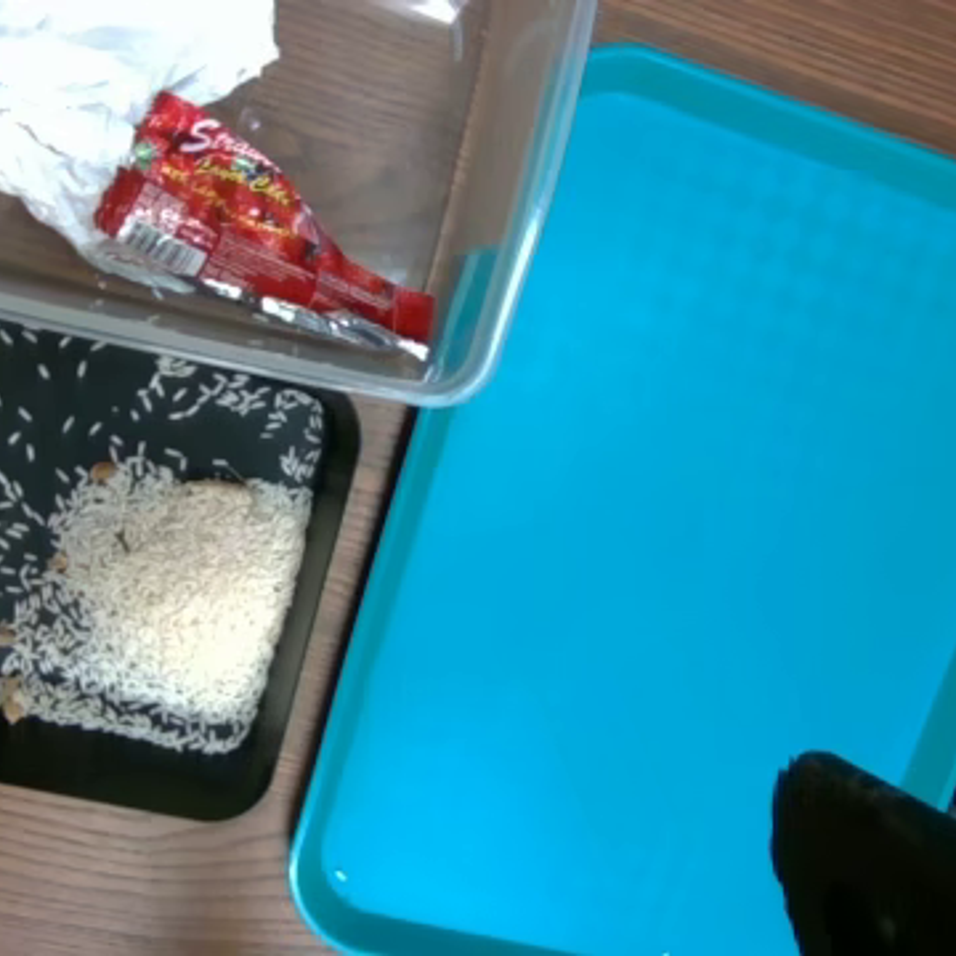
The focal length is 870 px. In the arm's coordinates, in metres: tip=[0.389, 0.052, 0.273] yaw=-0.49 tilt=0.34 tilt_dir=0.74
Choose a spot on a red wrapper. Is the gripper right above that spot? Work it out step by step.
Red wrapper: at (200, 208)
Where the gripper would land: (287, 470)
Offset right in the image ≈ -0.034 m
Offset up in the image ≈ 0.102 m
Image right, in the arm's axes = (cos(yaw), sin(yaw)) = (cos(-0.49), sin(-0.49)) = (0.882, -0.471)
Image up, in the arm's axes = (-sin(yaw), cos(yaw)) = (0.471, 0.882)
Move = offset right × image right + offset up × image up = -0.034 × (0.882, -0.471) + 0.102 × (0.471, 0.882) = (0.018, 0.106) m
Goal = tip + move = (0.389, 0.052) + (0.018, 0.106) = (0.407, 0.158) m
Distance to move = √(0.018² + 0.106²) = 0.108 m
Lined up (within 0.02 m)? 0.108 ≥ 0.02, so no
